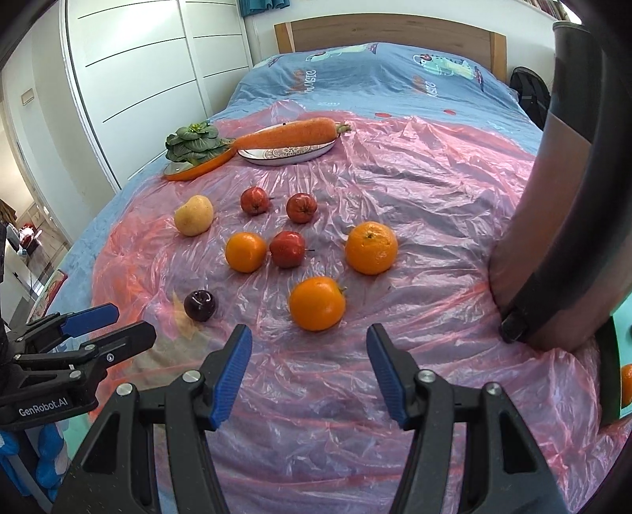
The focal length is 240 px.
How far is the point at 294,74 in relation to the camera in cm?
86.5

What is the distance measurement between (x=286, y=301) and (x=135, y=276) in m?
0.19

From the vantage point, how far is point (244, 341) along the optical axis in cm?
10.9

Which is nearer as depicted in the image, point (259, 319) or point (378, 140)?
point (259, 319)

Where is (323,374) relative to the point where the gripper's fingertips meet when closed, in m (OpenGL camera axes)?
(0.009, -0.035, -0.018)

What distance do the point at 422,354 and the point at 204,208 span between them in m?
0.27

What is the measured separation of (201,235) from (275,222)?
0.311ft

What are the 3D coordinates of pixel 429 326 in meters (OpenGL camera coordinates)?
(0.086, -0.044, -0.155)

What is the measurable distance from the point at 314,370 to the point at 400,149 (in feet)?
1.11

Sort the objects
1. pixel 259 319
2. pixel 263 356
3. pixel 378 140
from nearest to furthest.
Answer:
pixel 263 356
pixel 259 319
pixel 378 140

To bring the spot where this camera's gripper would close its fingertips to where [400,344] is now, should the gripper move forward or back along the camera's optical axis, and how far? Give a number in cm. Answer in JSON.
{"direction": "forward", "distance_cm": 2.2}

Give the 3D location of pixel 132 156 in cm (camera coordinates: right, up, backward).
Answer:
(-77.4, 47.5, -77.6)

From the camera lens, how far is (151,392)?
6.5 centimetres

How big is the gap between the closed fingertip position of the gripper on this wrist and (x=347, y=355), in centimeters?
4.3

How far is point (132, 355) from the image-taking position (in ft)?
0.36

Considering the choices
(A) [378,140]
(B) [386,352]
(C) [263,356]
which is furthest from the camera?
(A) [378,140]

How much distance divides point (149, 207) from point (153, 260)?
0.14 metres

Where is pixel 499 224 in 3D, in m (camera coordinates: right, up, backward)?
(0.204, 0.044, -0.198)

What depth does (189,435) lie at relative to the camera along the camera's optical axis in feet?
0.16

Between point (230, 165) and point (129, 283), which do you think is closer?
point (129, 283)

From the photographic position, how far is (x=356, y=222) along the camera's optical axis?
23.2 cm

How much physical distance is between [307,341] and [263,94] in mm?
1125

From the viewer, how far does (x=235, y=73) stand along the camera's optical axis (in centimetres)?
122.9

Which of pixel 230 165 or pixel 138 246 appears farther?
pixel 230 165

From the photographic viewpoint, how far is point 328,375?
0.481 feet

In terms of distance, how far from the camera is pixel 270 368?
0.16m

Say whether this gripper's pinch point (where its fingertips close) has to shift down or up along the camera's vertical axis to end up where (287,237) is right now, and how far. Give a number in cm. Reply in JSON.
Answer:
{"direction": "up", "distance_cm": 6.1}
